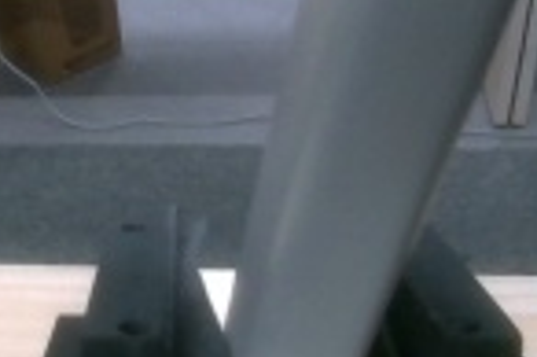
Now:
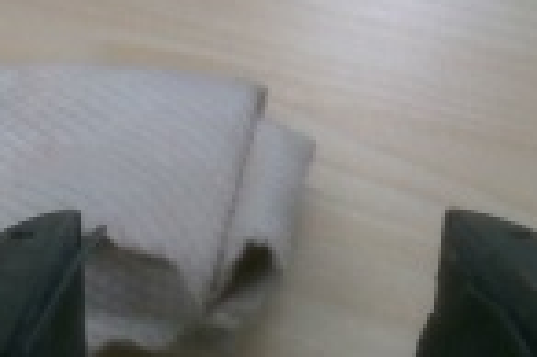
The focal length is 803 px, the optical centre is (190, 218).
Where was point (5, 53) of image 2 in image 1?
out of view
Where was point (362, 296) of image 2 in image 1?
out of view
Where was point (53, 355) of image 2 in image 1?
on the gripper
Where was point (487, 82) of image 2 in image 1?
out of view
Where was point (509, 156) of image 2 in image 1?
out of view
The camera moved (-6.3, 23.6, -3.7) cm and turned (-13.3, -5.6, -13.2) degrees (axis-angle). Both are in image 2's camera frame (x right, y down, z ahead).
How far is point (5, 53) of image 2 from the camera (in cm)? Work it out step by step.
Same point in image 1: out of view, so can't triangulate
Depth by eye ~ 20.5 cm
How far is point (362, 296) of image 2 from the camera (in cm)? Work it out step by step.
Same point in image 1: out of view, so can't triangulate
Depth by eye ~ 15.9 cm
